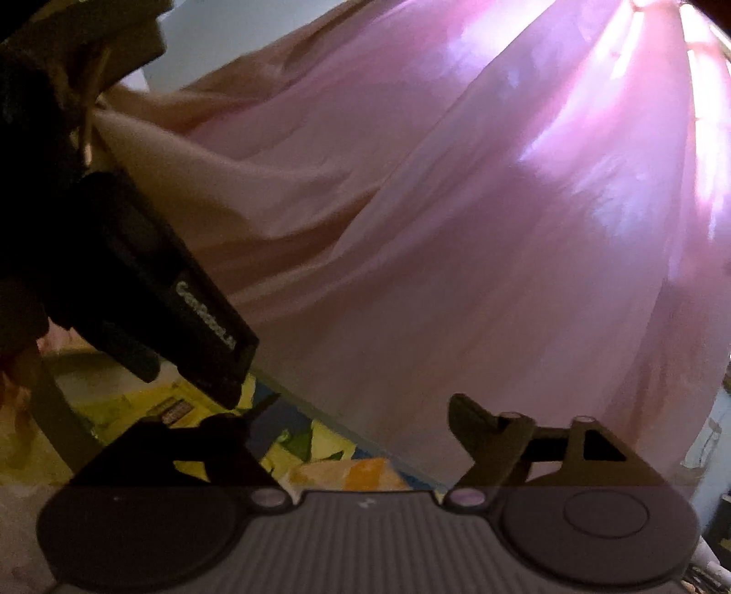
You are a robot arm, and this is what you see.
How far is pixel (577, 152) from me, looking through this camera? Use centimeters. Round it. The camera is separated from pixel (577, 152) by 46 cm.
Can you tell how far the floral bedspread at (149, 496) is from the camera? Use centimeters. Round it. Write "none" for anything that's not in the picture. none
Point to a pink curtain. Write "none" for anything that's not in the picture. (457, 206)
